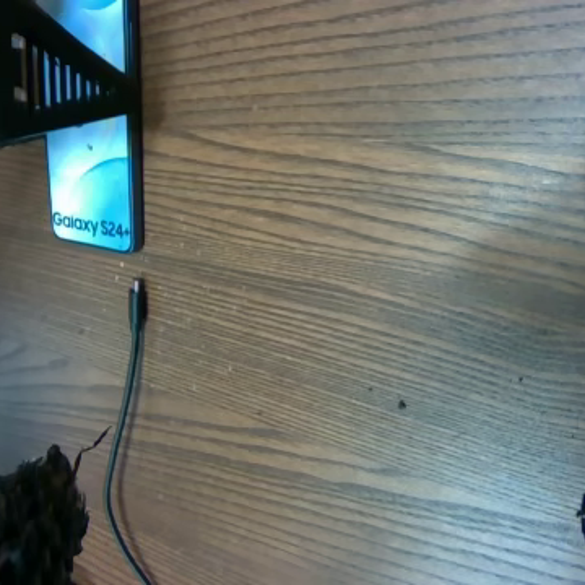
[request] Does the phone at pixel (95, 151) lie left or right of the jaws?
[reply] Left.
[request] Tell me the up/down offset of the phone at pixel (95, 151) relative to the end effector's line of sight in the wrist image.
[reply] Up: 0.7 inches.
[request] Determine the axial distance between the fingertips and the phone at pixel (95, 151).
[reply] 9.5 inches.
